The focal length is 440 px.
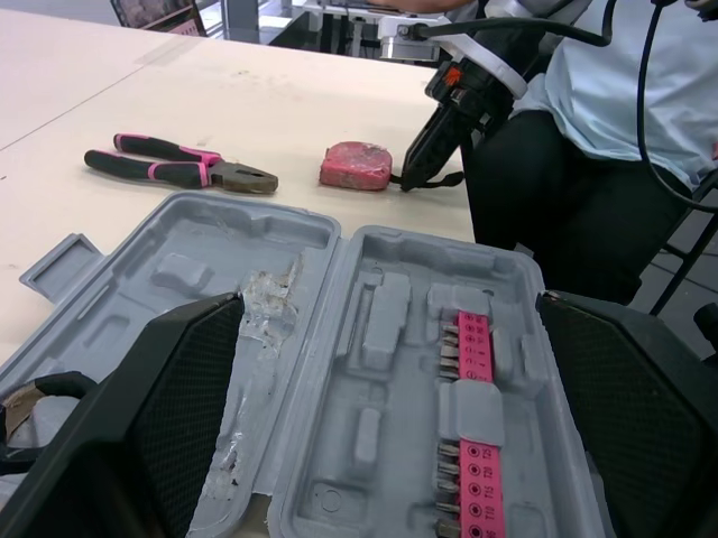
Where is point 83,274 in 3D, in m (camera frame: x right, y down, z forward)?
(-0.145, 0.002, 0.232)

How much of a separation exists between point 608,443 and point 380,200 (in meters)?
0.305

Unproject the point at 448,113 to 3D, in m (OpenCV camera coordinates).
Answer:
(0.069, -0.119, 0.334)

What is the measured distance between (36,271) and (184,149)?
0.193 metres

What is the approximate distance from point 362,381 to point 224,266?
116mm

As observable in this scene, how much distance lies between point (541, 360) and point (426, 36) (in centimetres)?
22.5

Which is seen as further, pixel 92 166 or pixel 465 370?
pixel 92 166

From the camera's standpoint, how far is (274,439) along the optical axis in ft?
0.599

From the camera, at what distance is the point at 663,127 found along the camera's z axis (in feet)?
2.179

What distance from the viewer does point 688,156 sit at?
0.678 metres

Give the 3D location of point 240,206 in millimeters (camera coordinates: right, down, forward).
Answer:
(-80, -43, 301)

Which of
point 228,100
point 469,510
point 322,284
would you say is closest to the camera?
point 469,510

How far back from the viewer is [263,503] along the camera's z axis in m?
0.170

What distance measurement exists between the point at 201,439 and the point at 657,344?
7.6 cm

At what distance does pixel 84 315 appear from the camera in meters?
0.222

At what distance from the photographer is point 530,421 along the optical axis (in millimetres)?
205

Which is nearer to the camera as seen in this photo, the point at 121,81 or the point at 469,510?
the point at 469,510

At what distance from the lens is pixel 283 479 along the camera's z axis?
16.7 centimetres

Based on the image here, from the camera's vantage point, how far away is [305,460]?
17.6 cm

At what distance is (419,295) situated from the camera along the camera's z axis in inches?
10.34

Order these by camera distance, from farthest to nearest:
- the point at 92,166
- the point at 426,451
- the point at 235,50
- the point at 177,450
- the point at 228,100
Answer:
1. the point at 235,50
2. the point at 228,100
3. the point at 92,166
4. the point at 426,451
5. the point at 177,450

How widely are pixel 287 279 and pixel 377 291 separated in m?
0.055

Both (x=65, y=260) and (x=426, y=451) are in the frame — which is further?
(x=65, y=260)
